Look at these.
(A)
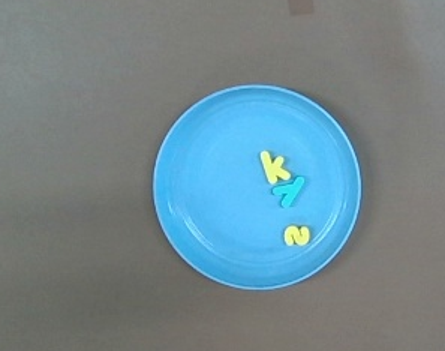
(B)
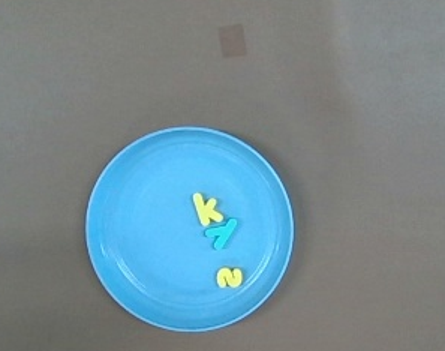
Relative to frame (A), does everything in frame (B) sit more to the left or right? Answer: Left.
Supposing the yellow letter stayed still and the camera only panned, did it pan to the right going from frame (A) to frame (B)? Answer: Yes.
